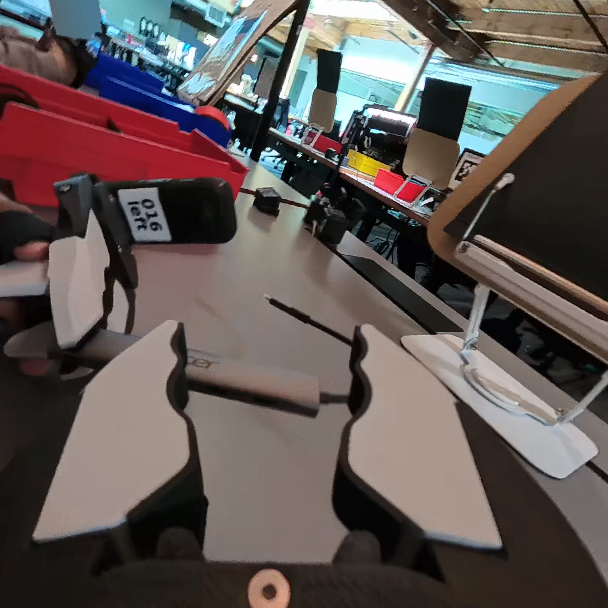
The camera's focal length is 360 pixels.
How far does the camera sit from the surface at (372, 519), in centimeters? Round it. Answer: 7 cm
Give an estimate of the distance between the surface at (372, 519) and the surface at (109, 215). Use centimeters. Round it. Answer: 23 cm
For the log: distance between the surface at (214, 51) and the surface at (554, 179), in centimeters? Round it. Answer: 125 cm
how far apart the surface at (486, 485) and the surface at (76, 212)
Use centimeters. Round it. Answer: 20 cm
